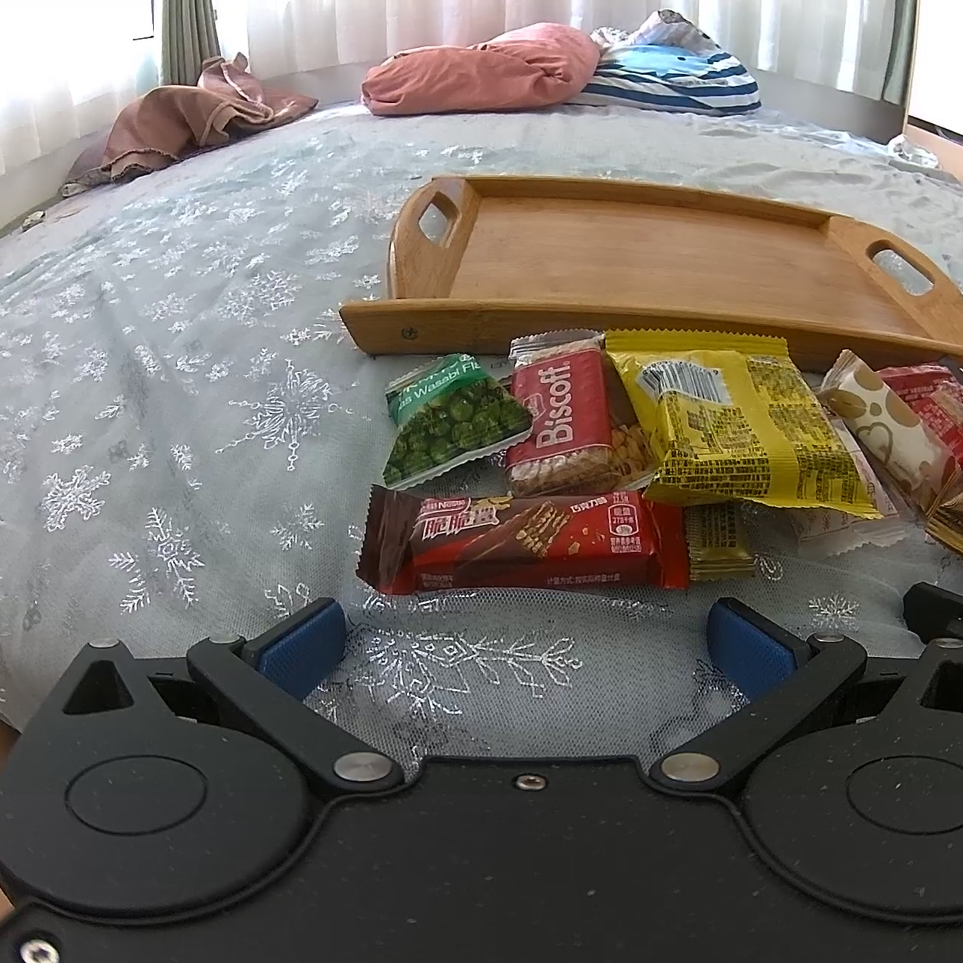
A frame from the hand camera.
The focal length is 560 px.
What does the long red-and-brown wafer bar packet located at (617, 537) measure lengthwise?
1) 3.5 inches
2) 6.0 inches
1
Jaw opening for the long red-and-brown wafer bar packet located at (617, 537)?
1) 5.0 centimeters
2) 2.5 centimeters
2
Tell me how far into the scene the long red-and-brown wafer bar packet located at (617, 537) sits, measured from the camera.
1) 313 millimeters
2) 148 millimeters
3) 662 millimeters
2
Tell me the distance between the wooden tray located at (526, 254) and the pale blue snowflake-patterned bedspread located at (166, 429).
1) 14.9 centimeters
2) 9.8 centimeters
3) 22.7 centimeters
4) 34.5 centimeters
3
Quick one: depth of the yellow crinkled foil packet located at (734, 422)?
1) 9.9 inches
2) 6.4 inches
2
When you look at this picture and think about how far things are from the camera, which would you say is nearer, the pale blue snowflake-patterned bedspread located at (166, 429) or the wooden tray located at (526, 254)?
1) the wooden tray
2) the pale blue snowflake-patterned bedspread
2
